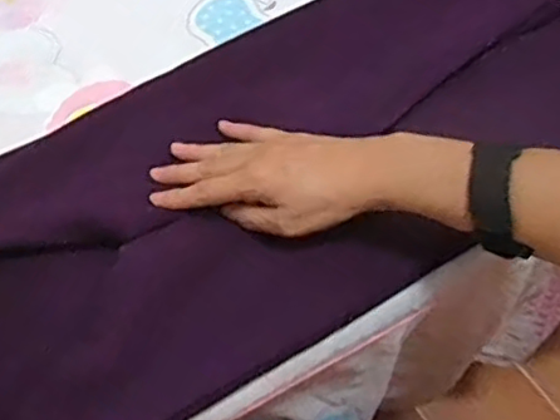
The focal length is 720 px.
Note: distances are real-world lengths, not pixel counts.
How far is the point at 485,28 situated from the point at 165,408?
41.5cm

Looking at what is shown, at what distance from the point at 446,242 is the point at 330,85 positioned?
172mm

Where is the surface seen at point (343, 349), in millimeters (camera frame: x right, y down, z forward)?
(42, 98, 533)

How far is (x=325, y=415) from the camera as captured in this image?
2.115 feet

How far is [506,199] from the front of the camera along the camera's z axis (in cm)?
45.4

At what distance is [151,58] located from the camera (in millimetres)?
630

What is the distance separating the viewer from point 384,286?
0.536m

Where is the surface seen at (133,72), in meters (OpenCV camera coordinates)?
(-0.128, -0.121, 0.620)

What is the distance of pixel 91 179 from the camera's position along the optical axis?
0.541m

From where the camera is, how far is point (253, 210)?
1.694 feet

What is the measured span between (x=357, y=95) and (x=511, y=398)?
0.584m

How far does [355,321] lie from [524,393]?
592mm

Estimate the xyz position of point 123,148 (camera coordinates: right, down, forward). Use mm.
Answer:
(-123, -48, 556)

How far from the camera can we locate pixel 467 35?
647mm

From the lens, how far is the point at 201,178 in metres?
0.529

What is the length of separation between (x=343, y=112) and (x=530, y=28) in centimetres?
17.5

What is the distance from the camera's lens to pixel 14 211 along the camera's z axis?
53.0cm
